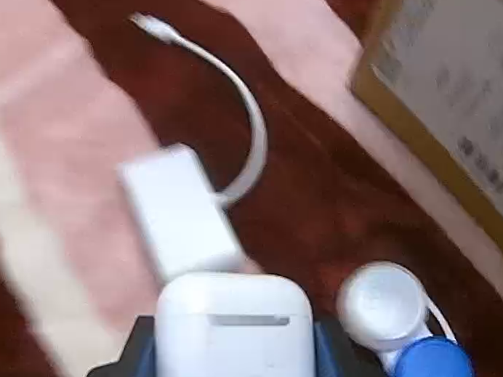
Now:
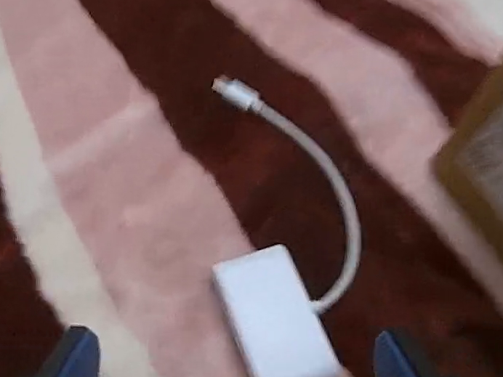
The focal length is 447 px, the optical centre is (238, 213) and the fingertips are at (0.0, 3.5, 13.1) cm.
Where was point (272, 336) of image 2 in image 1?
[175, 227]
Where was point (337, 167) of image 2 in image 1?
[250, 84]
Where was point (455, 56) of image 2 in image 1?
out of view
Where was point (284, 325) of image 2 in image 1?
[187, 217]
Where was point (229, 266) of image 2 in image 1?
[134, 163]
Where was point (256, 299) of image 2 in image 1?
[160, 193]
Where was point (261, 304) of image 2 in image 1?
[165, 198]
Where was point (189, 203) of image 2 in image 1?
[108, 120]
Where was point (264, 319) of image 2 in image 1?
[168, 211]
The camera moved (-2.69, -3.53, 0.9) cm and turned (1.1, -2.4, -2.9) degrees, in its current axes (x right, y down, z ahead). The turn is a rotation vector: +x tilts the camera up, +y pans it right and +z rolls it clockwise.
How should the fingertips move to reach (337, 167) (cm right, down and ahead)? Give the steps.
In image 1: (250, 84)
Lens distortion: small
Without the rotation = (250, 84) rotated by (-1.1, 2.4, 2.9) degrees = (275, 94)
Shift in y = 94 - 167 = -73 px
Pixels from centre = 94 - 213 = -119 px
Depth = (focal length × move down - pixels from centre × move ahead) / shift = (447 × (-3.53) - (-119) × 0.9) / (-73) = (-1577.91 - (-107.1)) / (-73) = -1470.81 / (-73) = 20.1 cm
Right of the camera ≈ 4.6 cm
Down from the camera ≈ -2.1 cm
Offset = (right, down, depth) - fingertips = (4.6, -2.1, 20.1) - (0.0, 3.5, 13.1) = (4.6, -5.6, 7.0) cm
If I closed now, would that point be between the fingertips? no
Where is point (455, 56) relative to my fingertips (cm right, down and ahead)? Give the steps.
In image 1: out of view, so can't triangulate
Depth by eye ≈ 25.2 cm
Right of the camera ≈ 14.1 cm
Down from the camera ≈ -10.2 cm
Offset = (right, down, depth) - fingertips = (14.1, -10.2, 25.2) - (0.0, 3.5, 13.1) = (14.1, -13.7, 12.1) cm
If I closed now, would that point be between the fingertips? no
